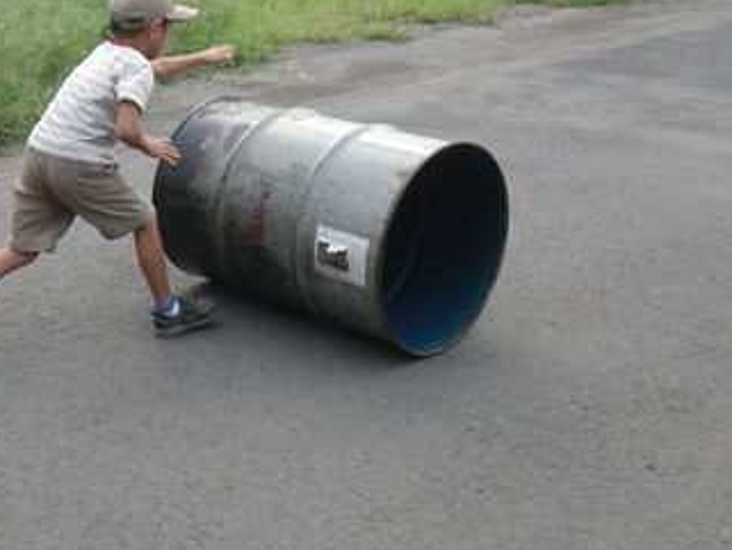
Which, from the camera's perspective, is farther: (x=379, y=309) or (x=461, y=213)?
(x=461, y=213)

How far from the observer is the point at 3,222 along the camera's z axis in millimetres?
5090

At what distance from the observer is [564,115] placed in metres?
7.37

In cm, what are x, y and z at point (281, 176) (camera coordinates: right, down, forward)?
(-28, -33, 396)

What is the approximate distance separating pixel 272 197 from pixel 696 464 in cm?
153

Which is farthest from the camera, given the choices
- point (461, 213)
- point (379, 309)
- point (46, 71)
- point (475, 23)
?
point (475, 23)

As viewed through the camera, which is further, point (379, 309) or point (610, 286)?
point (610, 286)

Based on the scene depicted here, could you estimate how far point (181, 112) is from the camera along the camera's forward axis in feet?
23.1

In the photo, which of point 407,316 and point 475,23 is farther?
point 475,23

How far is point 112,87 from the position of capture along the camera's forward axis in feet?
12.3

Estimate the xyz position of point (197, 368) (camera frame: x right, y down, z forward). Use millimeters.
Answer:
(-544, 301, 3852)

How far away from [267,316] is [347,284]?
0.59 metres

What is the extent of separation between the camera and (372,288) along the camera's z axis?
3.76 meters

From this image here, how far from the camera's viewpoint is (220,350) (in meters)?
3.99

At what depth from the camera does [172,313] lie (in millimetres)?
4034

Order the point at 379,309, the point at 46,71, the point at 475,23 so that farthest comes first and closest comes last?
the point at 475,23, the point at 46,71, the point at 379,309

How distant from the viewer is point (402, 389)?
12.4ft

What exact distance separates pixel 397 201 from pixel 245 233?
0.60 metres

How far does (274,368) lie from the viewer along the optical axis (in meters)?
3.88

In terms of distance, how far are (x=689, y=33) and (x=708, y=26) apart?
502 mm

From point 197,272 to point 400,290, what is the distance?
76cm

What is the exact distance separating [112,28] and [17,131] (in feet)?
9.30

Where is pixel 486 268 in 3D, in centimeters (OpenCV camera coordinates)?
(42, -3, 428)
